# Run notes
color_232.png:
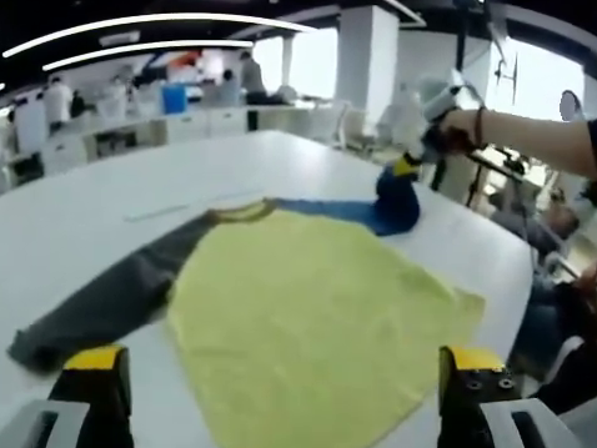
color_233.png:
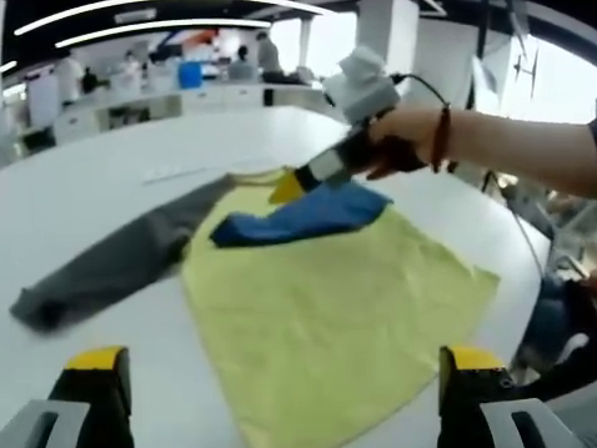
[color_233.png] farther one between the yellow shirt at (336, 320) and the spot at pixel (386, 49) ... The spot at pixel (386, 49)
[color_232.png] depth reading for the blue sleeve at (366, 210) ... 20.8 inches
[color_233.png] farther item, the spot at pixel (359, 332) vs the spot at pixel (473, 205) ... The spot at pixel (473, 205)
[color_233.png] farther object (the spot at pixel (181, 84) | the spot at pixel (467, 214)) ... The spot at pixel (181, 84)
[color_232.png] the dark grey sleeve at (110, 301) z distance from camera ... 10.1 inches
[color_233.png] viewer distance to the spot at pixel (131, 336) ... 7.5 inches
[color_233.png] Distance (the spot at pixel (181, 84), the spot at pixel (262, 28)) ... 180.7 inches
